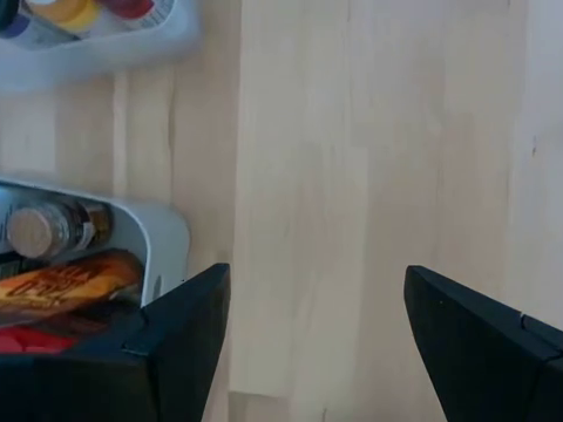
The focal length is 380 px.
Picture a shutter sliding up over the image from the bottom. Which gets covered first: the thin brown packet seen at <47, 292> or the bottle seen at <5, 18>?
The thin brown packet.
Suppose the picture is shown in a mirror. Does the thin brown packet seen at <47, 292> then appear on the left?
No.
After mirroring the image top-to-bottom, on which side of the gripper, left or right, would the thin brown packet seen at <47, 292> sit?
Left.
